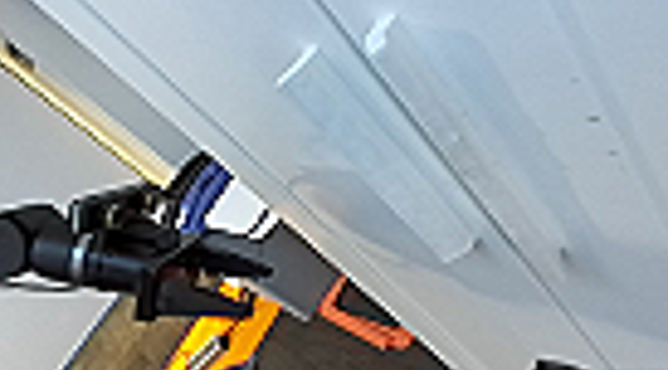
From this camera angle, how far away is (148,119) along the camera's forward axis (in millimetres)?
1822

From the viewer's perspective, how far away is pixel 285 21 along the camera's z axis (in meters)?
0.257

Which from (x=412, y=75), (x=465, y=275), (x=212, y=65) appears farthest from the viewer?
(x=465, y=275)

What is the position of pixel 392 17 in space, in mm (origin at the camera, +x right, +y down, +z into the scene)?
(29, -83, 208)

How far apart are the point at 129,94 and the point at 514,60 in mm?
1851

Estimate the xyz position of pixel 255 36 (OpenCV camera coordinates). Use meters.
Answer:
(-0.054, -0.103, 0.290)

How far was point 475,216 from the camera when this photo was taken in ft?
1.051

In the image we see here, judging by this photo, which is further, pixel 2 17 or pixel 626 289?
pixel 2 17

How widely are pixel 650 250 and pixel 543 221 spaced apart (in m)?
0.058

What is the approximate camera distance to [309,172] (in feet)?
1.467

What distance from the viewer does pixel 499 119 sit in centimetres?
22.9

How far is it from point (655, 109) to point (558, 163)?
0.061 m

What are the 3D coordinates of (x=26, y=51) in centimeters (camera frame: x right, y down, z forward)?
(-117.2, -51.2, 156.6)

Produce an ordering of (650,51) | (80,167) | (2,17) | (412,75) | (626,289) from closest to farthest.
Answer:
(650,51)
(412,75)
(626,289)
(2,17)
(80,167)

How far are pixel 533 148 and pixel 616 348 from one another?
25.4 cm

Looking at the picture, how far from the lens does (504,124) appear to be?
230mm

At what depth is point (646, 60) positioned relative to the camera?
0.531 ft

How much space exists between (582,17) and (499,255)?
0.233m

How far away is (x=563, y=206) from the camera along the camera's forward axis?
26.1 cm

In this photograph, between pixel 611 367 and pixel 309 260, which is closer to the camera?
pixel 611 367

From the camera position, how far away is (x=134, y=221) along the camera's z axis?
0.399m

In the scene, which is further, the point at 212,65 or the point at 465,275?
the point at 465,275

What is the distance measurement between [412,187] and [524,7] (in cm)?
16.0
